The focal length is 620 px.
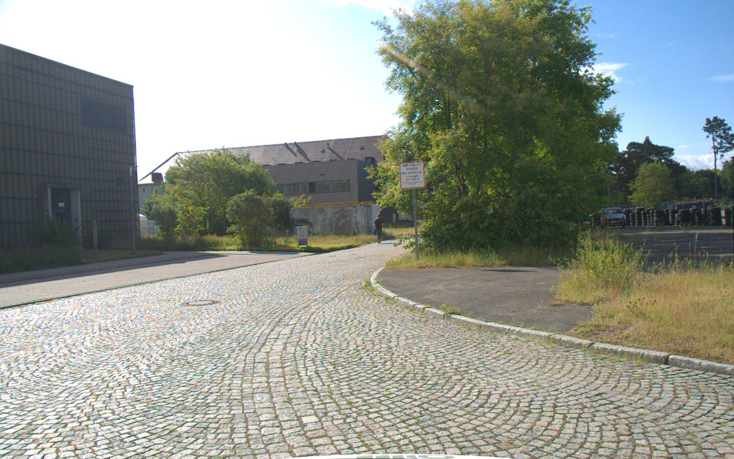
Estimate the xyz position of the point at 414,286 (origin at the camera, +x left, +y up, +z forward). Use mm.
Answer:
(-872, -1201, 12862)

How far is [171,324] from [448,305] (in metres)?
4.44

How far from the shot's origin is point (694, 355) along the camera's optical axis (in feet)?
19.8

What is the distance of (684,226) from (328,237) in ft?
68.2

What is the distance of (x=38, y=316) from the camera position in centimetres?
1148

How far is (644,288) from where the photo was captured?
31.8 feet

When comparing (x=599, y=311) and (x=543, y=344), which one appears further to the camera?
(x=599, y=311)

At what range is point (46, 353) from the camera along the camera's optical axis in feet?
25.8

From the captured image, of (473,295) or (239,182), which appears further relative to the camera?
(239,182)

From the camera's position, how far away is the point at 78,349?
8.15m

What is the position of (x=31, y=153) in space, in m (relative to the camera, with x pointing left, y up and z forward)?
(17.91, 3.63, 32.37)

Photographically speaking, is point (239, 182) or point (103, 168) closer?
point (103, 168)

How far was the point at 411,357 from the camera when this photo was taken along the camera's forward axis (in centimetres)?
684

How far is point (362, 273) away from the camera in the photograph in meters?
17.7

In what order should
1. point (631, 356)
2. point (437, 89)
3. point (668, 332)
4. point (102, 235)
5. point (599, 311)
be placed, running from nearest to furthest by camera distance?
point (631, 356) < point (668, 332) < point (599, 311) < point (437, 89) < point (102, 235)

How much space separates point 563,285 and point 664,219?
3014 centimetres

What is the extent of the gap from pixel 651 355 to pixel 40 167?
34.0 m

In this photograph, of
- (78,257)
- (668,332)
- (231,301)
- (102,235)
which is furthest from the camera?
(102,235)

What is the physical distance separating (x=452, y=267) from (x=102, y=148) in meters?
28.4

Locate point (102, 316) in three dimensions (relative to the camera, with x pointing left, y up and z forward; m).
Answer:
(4.90, -1.56, 11.18)

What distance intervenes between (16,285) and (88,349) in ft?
38.4

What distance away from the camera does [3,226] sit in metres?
30.4

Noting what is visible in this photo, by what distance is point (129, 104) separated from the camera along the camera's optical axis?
133 ft
